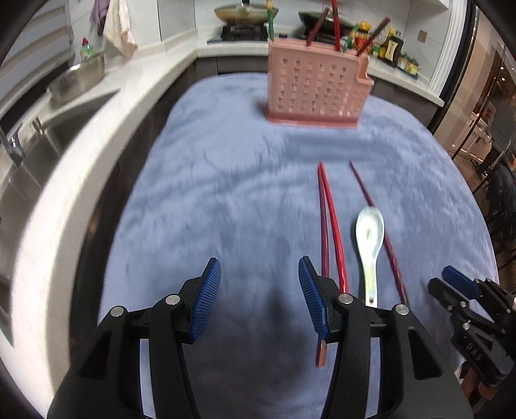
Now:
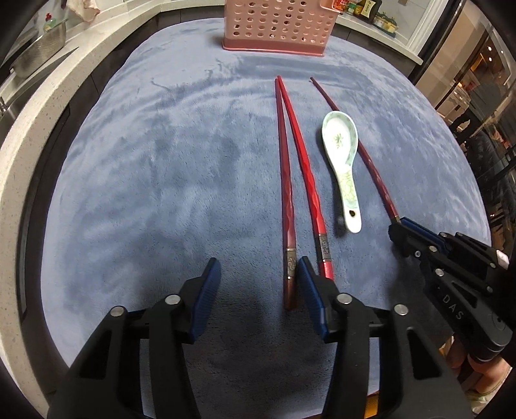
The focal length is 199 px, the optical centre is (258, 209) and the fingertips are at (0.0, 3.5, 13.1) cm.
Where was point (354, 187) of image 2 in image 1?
[375, 279]
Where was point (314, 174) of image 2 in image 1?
[347, 268]
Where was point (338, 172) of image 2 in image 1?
[365, 265]
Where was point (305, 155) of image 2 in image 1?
[341, 251]
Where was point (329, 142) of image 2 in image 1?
[361, 237]
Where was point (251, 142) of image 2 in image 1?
[299, 239]
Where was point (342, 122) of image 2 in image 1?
[373, 217]
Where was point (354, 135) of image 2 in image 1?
[381, 229]
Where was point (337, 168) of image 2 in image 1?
[365, 262]
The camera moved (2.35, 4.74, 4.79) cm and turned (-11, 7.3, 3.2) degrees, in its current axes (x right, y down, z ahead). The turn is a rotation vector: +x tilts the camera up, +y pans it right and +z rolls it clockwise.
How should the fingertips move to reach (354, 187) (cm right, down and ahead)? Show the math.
Match in image 1: (375, 279)
Lens distortion: too large to triangulate
Estimated depth ~ 14.5 cm
Right of the camera ~ 7.7 cm
Down from the camera ~ -1.7 cm
From the fingertips = (right, down, depth) - fingertips = (7.7, -1.7, 14.5) - (0.0, 3.5, 13.1) = (7.7, -5.2, 1.4) cm
If I closed now, would that point be between the fingertips? no
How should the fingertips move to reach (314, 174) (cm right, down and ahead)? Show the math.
Match in image 1: (347, 268)
Lens distortion: too large to triangulate
Estimated depth ~ 15.8 cm
Right of the camera ~ 4.7 cm
Down from the camera ~ -2.8 cm
From the fingertips = (right, down, depth) - fingertips = (4.7, -2.8, 15.8) - (0.0, 3.5, 13.1) = (4.7, -6.3, 2.7) cm
If I closed now, would that point be between the fingertips? no
